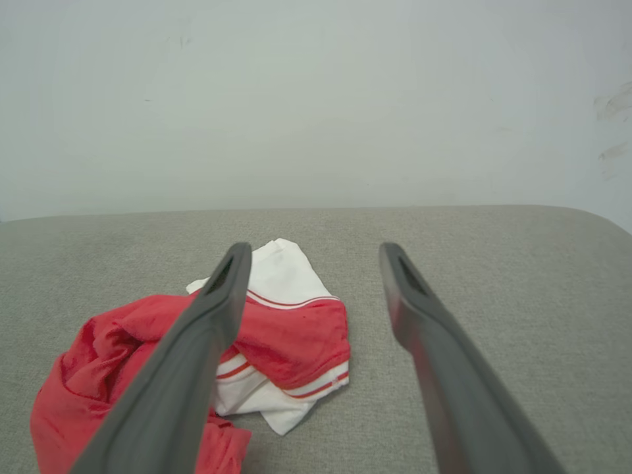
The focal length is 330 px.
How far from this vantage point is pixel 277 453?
0.214 meters

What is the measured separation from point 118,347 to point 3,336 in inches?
9.39

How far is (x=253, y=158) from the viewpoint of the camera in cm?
63.8

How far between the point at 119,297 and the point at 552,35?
71.3 cm

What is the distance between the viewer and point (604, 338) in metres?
0.268

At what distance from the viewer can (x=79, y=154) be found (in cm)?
67.3

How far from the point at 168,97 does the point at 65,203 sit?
0.405 metres

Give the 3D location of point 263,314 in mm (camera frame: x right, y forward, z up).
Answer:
(-39, 233, -56)

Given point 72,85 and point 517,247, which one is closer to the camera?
point 517,247

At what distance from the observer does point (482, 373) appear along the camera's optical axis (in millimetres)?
67

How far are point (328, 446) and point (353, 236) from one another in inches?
9.78

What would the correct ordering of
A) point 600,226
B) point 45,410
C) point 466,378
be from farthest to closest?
point 600,226
point 45,410
point 466,378

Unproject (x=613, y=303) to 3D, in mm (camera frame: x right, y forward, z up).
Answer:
(282, 299, -63)

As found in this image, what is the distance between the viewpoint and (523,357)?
258 millimetres

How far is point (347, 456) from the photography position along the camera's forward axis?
0.210 m

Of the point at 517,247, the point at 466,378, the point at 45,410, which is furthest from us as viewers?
the point at 517,247

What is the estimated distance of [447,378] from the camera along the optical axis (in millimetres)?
68

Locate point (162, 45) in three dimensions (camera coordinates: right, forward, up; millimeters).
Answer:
(-268, 544, 335)

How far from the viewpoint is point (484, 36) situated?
0.497 metres

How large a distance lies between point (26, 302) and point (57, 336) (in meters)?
0.091

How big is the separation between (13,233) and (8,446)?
17.54 inches

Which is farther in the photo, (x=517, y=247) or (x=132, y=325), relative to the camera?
(x=517, y=247)

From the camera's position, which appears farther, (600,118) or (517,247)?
(600,118)
